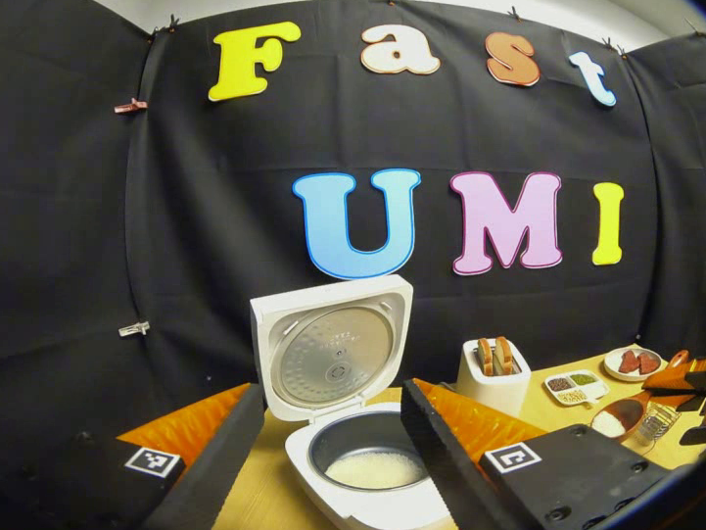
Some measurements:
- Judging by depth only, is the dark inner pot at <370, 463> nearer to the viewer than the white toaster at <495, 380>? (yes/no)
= Yes.
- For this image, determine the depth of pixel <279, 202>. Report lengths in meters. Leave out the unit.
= 0.777
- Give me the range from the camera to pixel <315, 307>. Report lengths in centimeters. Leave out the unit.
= 37.7
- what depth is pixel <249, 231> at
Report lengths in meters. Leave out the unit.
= 0.783
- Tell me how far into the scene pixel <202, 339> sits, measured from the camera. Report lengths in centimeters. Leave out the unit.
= 81.7
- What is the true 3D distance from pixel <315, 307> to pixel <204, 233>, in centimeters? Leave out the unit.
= 55.4
